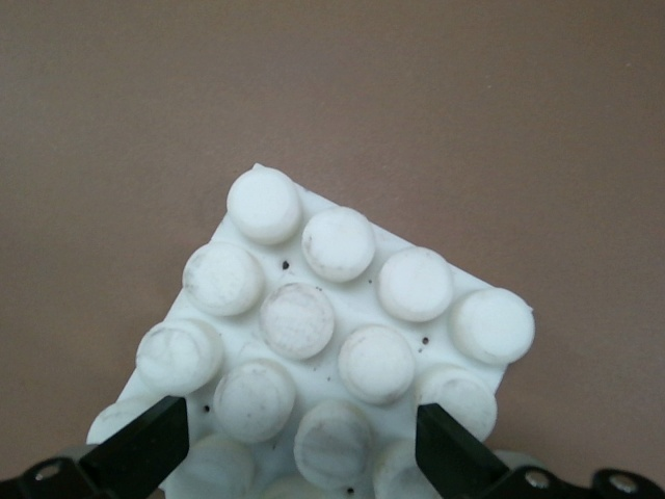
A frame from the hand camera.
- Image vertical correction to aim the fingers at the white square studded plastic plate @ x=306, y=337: up
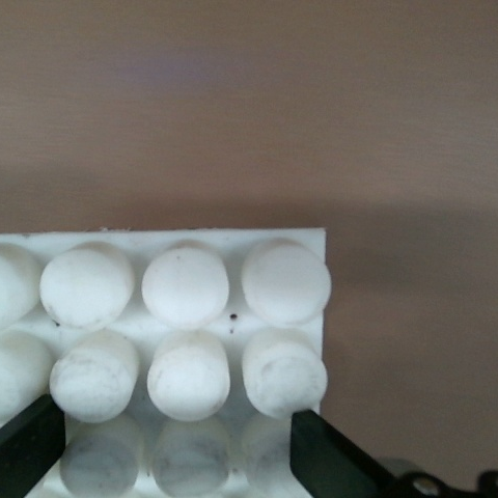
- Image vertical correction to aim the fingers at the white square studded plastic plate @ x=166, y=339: up
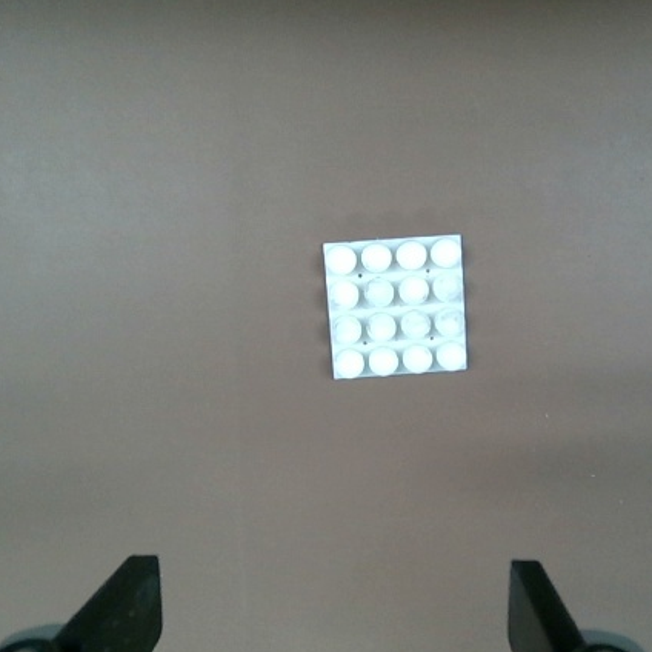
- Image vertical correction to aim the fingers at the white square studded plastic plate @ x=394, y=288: up
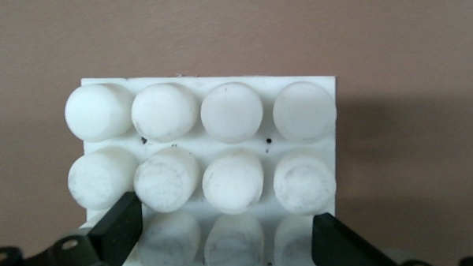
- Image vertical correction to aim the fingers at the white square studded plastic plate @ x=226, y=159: up
